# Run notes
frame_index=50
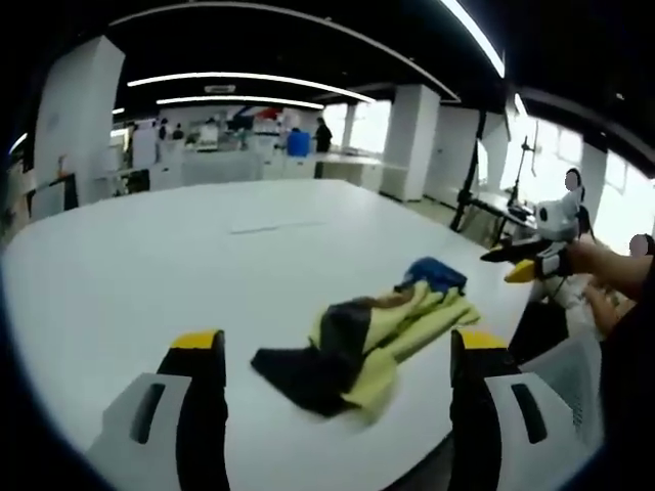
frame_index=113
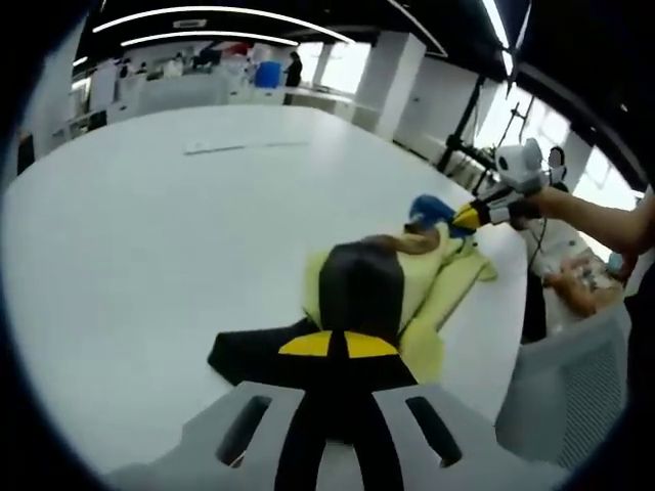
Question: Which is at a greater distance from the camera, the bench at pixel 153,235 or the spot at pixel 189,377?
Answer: bench at pixel 153,235

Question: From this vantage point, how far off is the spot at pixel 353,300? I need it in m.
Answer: 0.14

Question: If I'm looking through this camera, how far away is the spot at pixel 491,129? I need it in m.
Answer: 3.20

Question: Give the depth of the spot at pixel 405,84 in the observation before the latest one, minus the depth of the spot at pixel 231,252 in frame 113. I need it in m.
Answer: 3.53

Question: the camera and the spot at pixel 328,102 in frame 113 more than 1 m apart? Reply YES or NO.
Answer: YES.

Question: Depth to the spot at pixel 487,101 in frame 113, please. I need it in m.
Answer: 3.02

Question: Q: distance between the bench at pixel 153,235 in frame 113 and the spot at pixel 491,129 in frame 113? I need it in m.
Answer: 5.09

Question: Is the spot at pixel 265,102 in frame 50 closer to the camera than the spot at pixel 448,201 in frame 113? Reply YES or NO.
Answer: NO.

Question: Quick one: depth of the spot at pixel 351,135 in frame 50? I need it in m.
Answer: 5.79

